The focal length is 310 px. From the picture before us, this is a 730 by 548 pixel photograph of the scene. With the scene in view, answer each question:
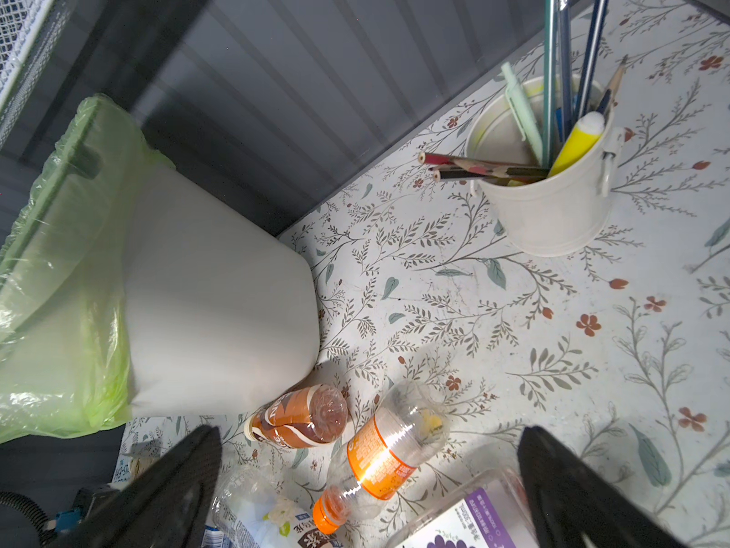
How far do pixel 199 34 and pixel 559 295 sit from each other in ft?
1.527

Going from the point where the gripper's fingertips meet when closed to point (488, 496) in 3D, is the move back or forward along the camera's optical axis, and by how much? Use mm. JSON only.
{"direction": "forward", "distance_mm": 128}

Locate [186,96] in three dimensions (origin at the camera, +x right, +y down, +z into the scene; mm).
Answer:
(-232, -218, 400)

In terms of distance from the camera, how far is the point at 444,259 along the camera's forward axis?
1.174 ft

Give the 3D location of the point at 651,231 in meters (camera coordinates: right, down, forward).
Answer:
(0.237, -0.033, 0.248)

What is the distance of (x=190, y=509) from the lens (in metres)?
0.084

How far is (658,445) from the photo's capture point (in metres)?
0.208

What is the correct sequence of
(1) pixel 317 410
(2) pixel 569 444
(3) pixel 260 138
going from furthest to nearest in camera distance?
1. (3) pixel 260 138
2. (1) pixel 317 410
3. (2) pixel 569 444

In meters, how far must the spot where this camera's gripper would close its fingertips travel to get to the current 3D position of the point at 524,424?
0.223

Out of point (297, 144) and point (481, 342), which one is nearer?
point (481, 342)

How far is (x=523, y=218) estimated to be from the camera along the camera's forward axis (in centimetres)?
24.5

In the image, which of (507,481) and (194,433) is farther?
(507,481)

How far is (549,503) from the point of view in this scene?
3.18 inches

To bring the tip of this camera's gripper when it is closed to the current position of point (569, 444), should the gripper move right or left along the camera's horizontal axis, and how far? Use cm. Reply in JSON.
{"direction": "right", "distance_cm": 15.8}

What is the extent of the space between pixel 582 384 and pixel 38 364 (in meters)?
0.386

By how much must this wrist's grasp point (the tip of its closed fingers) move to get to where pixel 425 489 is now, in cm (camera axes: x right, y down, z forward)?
(5.6, 14.0, 19.5)

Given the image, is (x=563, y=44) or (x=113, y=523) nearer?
(x=113, y=523)

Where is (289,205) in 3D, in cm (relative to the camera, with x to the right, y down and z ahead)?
(-14.1, -12.1, 57.8)

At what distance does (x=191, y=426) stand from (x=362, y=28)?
2.095 ft

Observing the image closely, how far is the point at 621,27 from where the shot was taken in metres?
0.321

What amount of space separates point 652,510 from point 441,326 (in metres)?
0.193

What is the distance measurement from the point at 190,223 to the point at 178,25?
0.219 metres

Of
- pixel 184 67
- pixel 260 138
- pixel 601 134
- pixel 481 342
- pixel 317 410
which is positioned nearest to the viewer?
pixel 601 134

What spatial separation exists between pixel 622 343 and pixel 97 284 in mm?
390

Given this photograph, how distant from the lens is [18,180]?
0.453 meters

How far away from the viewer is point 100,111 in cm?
26.4

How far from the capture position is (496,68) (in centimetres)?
41.1
